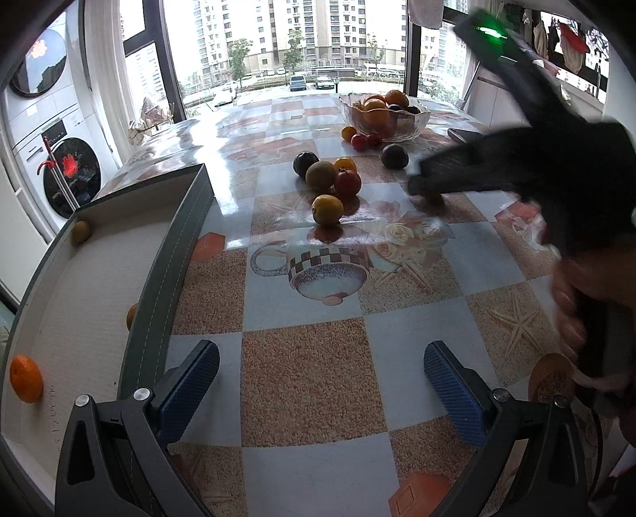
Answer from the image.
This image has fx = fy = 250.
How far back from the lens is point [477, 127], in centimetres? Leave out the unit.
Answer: 35.3
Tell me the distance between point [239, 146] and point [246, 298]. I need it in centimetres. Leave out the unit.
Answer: 25.3
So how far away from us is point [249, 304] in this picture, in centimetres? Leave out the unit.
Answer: 13.7
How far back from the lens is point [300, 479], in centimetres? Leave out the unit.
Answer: 7.8
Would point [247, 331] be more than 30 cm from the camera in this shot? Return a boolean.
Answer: False
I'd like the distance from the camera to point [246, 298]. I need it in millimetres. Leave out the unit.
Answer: 140
